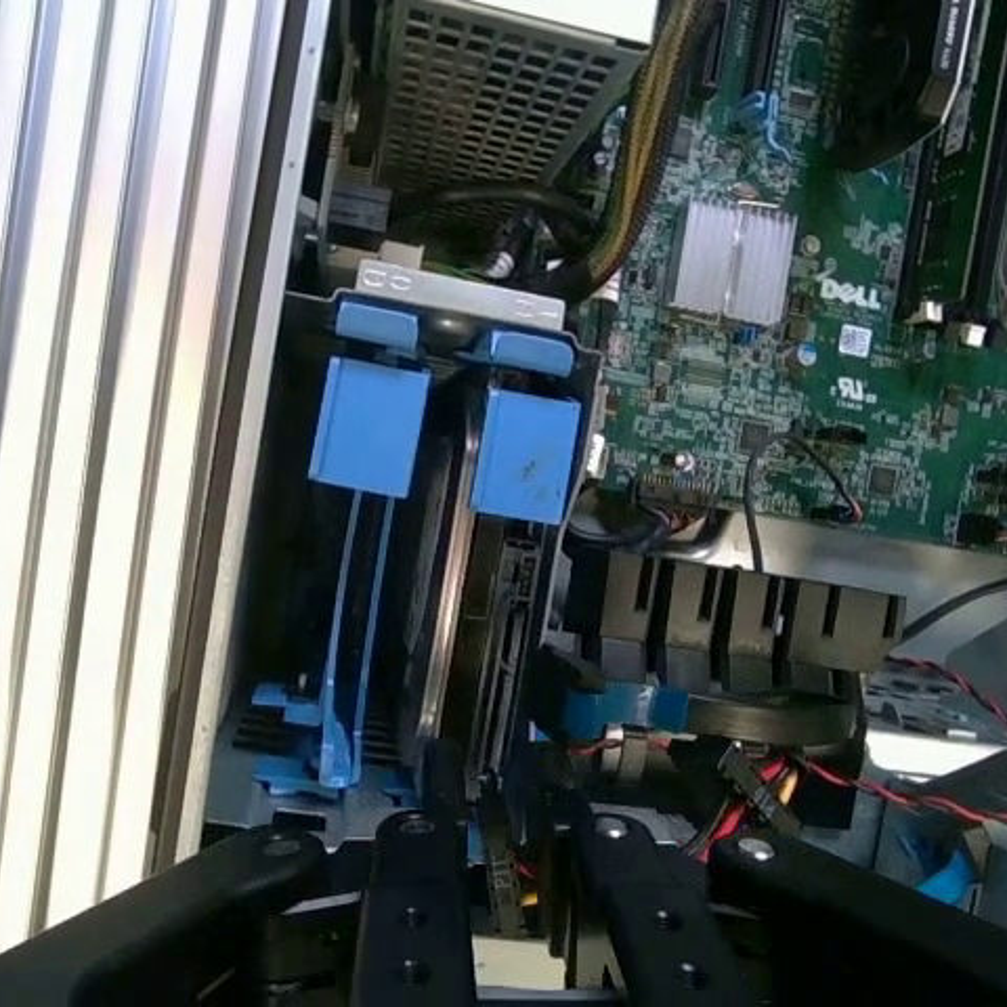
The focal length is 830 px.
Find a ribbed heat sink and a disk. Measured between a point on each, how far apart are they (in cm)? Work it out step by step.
Ribbed heat sink: at (733, 263), depth ~ 31.3 cm
Disk: at (523, 452), depth ~ 17.5 cm
Offset in the image plane ~ 12.6 cm
Depth offset = 31.3 - 17.5 = 13.8 cm
Straight-line distance = sqrt(offset in the image plane**2 + depth offset**2) = sqrt(12.6**2 + 13.8**2) = 18.7 cm
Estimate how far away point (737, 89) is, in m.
0.320
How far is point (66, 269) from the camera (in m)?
0.316
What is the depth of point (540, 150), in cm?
22.0
